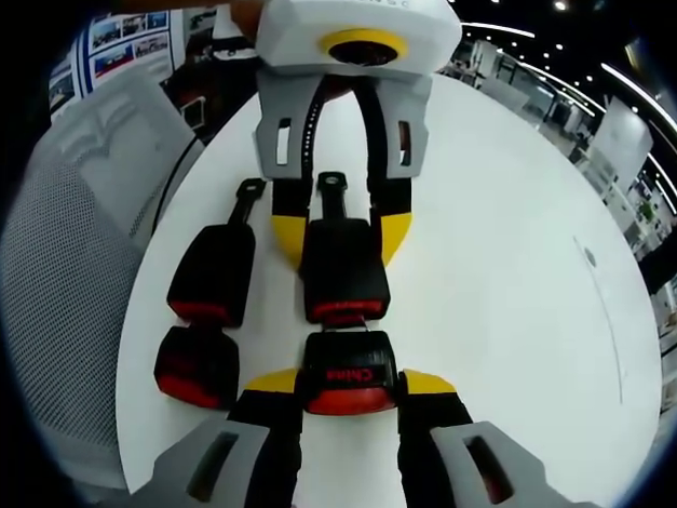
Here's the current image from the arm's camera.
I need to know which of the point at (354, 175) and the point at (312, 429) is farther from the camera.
point at (354, 175)
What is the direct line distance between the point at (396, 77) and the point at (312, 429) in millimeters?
202
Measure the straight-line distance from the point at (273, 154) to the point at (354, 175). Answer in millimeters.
144
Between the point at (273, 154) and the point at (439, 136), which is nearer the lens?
point at (273, 154)
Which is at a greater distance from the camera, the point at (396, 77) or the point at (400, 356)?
point at (400, 356)
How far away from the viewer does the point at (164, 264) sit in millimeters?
166
